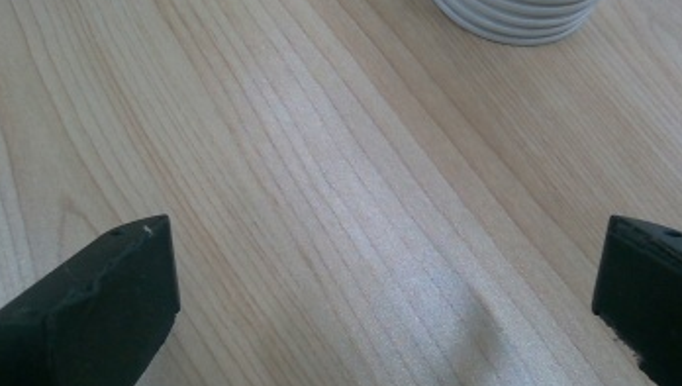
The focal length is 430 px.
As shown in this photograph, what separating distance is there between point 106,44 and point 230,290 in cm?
10.8

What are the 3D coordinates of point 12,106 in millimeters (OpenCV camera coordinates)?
(-114, -30, 149)

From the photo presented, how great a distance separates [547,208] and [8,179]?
17.6 cm

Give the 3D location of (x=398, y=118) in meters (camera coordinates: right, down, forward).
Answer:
(0.021, -0.027, 0.153)

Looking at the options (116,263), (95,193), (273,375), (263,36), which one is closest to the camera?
(116,263)

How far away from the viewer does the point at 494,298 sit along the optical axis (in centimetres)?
12.7

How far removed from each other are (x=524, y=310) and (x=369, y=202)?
0.188 feet

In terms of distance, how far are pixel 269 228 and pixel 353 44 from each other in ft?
0.266

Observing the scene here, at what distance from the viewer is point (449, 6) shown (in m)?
0.170

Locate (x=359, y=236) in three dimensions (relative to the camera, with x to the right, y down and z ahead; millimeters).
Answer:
(6, 14, 134)

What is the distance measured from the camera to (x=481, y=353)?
0.395 feet

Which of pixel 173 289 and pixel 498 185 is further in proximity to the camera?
pixel 498 185

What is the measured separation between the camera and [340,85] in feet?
0.519

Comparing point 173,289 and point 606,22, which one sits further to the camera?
point 606,22

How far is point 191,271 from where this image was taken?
0.416ft

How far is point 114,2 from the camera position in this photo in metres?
0.171

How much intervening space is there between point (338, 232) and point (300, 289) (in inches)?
0.83

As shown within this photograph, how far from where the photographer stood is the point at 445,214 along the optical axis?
0.138m

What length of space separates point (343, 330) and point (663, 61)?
6.53 inches

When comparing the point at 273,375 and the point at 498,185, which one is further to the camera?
the point at 498,185

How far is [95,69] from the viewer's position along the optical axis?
0.157 metres

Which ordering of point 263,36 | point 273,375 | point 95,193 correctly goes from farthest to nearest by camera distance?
point 263,36 > point 95,193 > point 273,375

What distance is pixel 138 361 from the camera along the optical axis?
0.073 metres
